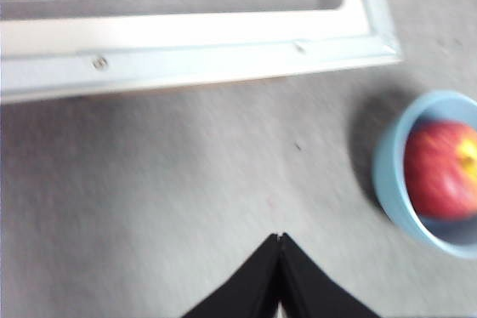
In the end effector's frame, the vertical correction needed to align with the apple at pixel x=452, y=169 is 2.6cm down.
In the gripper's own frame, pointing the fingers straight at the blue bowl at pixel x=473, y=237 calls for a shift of 14.1cm to the right and 7.6cm down.
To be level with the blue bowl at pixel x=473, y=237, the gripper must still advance 14.3cm.
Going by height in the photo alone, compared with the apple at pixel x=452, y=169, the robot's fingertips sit lower.
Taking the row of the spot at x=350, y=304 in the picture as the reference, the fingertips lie above it.
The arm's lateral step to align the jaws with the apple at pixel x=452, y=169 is 12.1cm to the right.
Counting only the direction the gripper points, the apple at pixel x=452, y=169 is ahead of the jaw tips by 15.0cm.
